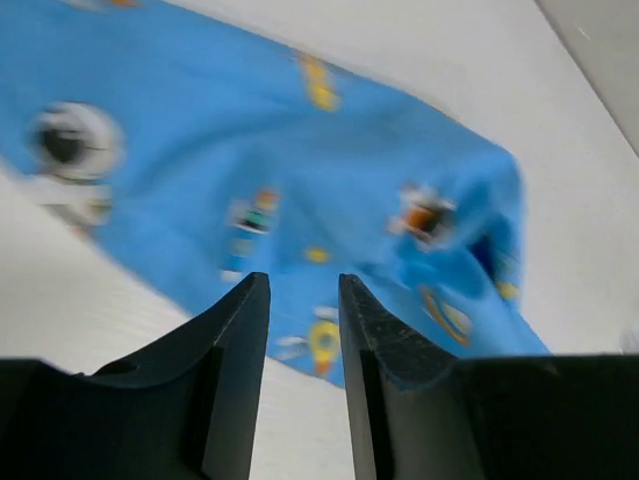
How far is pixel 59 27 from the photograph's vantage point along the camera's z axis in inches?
7.96

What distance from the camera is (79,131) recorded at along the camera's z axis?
0.695 feet

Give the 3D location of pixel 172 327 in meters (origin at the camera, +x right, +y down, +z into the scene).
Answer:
(-0.080, 0.047, 0.248)

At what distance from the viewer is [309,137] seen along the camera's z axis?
0.286m

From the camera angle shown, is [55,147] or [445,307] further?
[445,307]

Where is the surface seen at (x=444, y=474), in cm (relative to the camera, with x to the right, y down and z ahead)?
(1.2, 2.2, 4.3)

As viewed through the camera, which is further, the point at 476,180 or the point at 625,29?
the point at 625,29

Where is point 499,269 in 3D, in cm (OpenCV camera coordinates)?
(14.4, 2.3, 36.5)

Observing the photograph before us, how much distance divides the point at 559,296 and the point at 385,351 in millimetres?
490

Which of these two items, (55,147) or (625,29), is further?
(625,29)

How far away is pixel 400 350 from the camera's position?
8.3 cm

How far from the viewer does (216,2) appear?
0.243 metres

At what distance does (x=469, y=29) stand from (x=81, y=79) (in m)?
0.300

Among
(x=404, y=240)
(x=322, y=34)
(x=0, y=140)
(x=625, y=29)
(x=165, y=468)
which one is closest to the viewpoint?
(x=165, y=468)

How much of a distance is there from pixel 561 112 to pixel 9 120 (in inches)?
18.85

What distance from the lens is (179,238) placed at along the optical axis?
245 mm

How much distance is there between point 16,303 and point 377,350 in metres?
0.192

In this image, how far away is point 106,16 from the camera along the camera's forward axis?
0.699 ft

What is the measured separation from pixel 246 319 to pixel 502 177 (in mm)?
311

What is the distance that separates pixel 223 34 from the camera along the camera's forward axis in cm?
24.7

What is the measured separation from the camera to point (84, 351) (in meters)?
0.223

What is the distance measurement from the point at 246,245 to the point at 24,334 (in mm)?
118

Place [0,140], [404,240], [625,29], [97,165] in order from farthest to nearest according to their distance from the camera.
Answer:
[625,29] > [404,240] > [97,165] > [0,140]
